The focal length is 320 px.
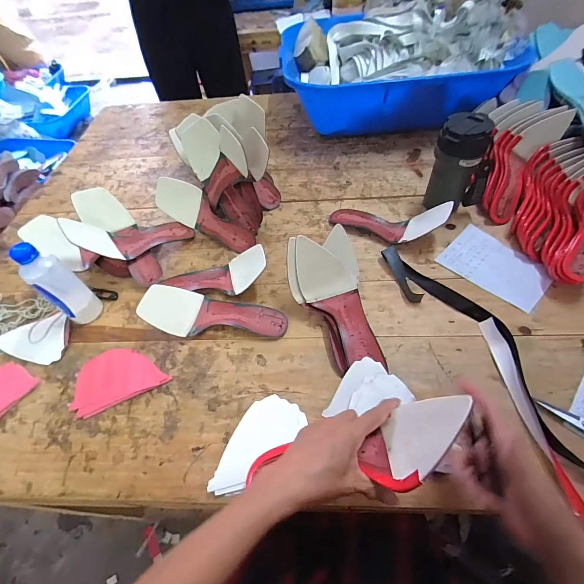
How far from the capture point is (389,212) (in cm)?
72.9

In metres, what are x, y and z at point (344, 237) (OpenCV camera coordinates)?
(0.096, -0.098, 0.590)

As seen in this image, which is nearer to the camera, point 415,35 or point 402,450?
point 402,450

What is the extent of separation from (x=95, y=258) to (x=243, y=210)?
12.49 inches

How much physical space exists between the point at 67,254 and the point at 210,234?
28.7cm

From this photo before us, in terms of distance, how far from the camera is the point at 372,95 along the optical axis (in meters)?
0.809

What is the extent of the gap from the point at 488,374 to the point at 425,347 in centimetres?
9.7

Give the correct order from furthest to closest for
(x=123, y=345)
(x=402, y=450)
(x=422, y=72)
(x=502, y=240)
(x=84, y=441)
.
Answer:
(x=422, y=72)
(x=502, y=240)
(x=123, y=345)
(x=84, y=441)
(x=402, y=450)

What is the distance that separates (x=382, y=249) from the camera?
66.0 centimetres

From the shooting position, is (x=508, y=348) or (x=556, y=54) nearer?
(x=508, y=348)

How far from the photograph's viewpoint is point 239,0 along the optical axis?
1.800m

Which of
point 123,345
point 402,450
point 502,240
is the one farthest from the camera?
point 502,240

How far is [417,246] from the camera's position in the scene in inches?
26.00

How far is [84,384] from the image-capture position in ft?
1.697

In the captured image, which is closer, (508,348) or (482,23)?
(508,348)

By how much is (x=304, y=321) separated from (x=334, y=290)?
0.254ft

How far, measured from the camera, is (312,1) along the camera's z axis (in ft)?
5.795

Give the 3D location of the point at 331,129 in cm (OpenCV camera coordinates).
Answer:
(11.2, -45.9, 91.8)

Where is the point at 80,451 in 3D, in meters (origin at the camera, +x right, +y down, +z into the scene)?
(-0.305, 0.230, 0.469)

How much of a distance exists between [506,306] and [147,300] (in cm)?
61.0

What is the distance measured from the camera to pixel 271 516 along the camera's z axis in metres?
0.290

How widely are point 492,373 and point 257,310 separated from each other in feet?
1.271

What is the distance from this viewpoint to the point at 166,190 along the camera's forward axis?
27.27 inches
